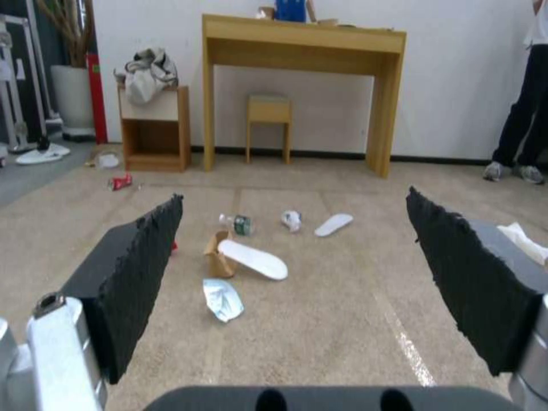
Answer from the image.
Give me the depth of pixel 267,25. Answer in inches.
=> 73.6
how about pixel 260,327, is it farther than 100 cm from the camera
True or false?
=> false
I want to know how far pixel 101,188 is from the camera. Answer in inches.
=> 64.3
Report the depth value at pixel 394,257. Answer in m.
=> 1.192
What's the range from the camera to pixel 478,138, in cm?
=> 254.5
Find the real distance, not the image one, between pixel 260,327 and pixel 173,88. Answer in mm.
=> 1441
